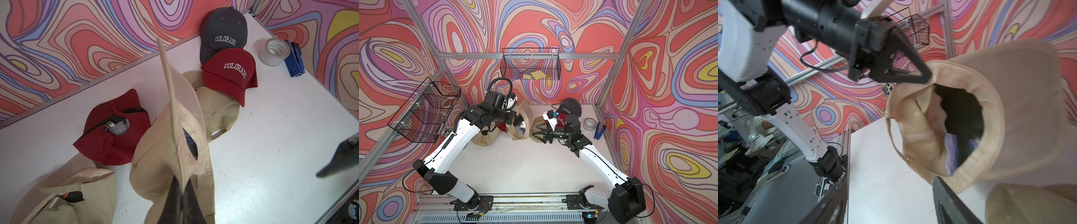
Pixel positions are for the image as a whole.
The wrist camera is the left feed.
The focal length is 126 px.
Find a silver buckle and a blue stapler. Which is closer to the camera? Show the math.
Silver buckle: pixel (109, 125), depth ≈ 37.4 cm
Blue stapler: pixel (293, 57), depth ≈ 49.5 cm
Depths: 37.4 < 49.5
Closer: silver buckle
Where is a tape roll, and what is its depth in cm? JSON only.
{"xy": [272, 52], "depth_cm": 50.4}
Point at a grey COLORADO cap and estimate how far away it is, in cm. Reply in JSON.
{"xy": [223, 32], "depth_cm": 46.2}
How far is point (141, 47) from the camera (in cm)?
50.5
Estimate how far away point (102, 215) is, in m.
0.32
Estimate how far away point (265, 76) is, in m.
0.50
